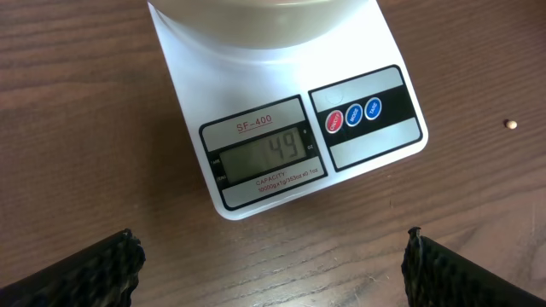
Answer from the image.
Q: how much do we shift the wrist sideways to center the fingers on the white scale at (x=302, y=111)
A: Estimate: 1.8 cm to the right.
